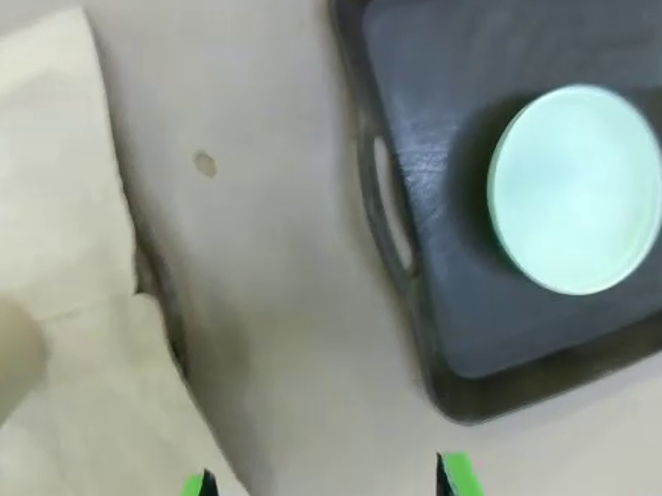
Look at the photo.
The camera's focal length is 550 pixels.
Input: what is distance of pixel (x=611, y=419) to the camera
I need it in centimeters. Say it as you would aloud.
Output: thirty-seven centimetres
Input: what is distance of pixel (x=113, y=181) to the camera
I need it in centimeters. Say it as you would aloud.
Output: twenty-nine centimetres
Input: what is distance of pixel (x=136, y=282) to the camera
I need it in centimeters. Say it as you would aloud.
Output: thirty centimetres
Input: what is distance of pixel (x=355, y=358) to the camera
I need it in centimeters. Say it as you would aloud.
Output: thirty-five centimetres
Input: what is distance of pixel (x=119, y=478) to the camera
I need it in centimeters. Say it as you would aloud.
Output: thirty centimetres
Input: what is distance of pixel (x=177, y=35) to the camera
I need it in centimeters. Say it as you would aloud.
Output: thirty centimetres
